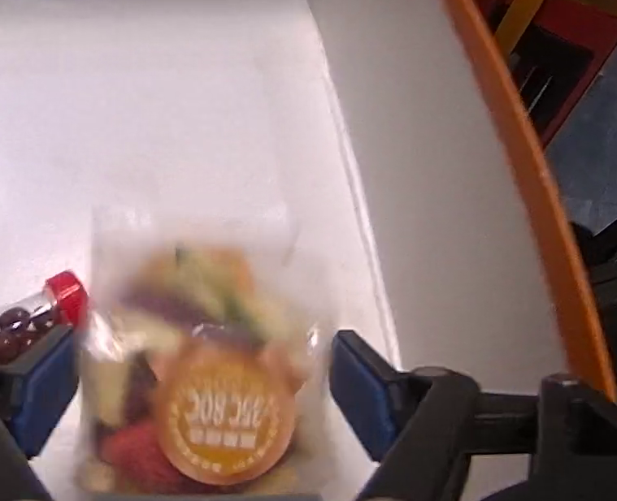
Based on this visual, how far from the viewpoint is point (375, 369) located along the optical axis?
0.377ft

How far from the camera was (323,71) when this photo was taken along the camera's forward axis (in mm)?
293

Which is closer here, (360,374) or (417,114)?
(360,374)

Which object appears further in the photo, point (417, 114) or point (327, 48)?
point (327, 48)

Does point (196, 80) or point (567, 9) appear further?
point (567, 9)

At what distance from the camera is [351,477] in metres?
0.204

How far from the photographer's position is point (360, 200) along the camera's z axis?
26.5 centimetres

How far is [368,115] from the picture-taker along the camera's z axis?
253mm

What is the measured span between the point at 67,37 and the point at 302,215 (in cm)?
14.5

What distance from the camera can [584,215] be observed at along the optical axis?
1293 millimetres

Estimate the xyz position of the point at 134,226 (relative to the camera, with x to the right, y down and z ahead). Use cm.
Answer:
(-7.0, -0.9, 23.8)

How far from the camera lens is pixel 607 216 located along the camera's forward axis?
131.3 cm

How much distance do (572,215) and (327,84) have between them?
45.55 inches

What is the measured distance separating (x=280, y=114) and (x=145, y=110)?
0.202 ft

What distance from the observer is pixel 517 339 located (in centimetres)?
16.2

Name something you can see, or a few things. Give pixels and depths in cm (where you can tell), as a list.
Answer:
- orange round label (209, 364)
- red cap (69, 298): 19.4 cm

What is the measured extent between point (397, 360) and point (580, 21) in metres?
0.768

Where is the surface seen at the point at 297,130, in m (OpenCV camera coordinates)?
(-0.005, -0.055, 0.276)
